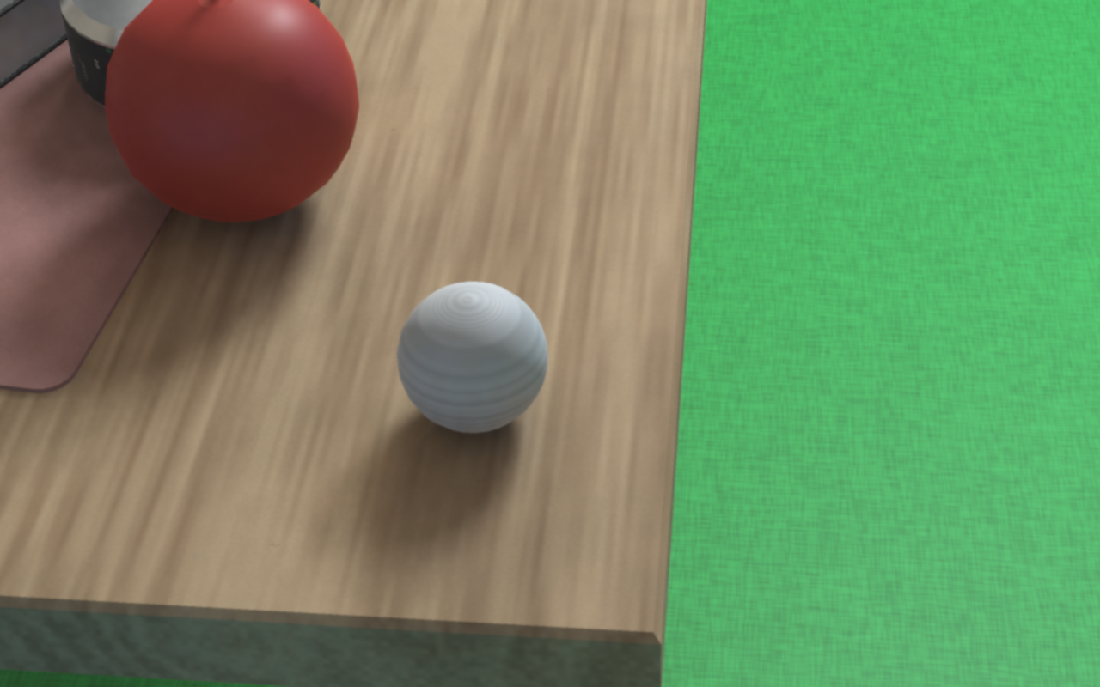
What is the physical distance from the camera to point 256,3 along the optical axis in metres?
0.53

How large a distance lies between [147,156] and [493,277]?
106 millimetres

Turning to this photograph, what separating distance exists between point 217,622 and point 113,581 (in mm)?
30

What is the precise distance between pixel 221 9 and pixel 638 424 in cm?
16.9

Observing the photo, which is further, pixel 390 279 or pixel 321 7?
pixel 321 7

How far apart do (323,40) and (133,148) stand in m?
0.06

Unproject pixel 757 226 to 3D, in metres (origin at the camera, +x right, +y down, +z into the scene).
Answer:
(0.181, -0.102, 1.610)

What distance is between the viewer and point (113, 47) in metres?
0.59

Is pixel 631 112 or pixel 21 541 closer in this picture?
pixel 21 541

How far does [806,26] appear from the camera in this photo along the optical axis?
185.7 cm

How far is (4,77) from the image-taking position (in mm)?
631

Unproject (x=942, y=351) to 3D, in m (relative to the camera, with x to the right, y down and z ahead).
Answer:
(0.314, 0.007, 1.478)

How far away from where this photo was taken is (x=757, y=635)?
126.3cm

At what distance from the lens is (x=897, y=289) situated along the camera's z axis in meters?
1.54

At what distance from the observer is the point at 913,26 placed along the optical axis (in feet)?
6.07

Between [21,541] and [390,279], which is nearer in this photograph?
[21,541]

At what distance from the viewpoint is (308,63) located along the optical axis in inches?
20.87
